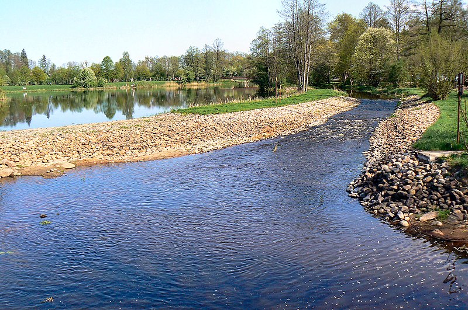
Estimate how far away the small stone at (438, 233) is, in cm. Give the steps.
Endpoints: (434, 229), (443, 236)
Actual size ≈ 30.7 cm
Size in the image = √((443 − 434)² + (236 − 229)²) = 11 px
Focal length ≈ 350 px
Depth = focal length × actual size ÷ size in the image = 350 × 30.7 ÷ 11 = 976.8 cm
